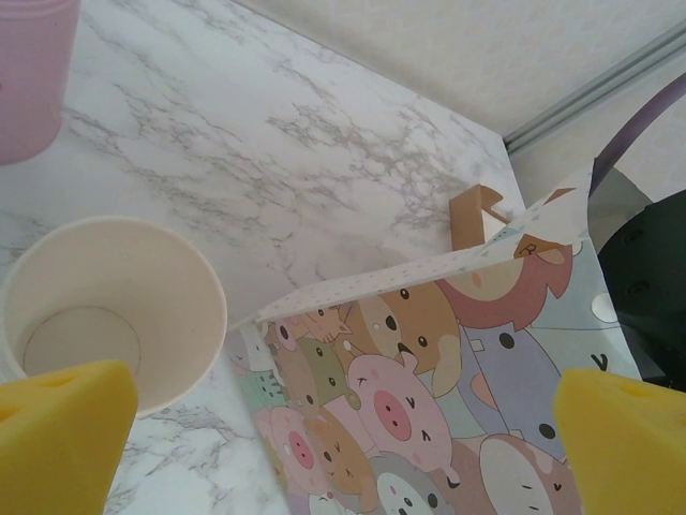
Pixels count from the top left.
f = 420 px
Of the cup at pixel (110, 287) and the bag at pixel (384, 383), which do my fingertips lie closer to? Use a full sentence.
=> Of the two candidates, the cup at pixel (110, 287) and the bag at pixel (384, 383), the one nearest the TCP is the bag.
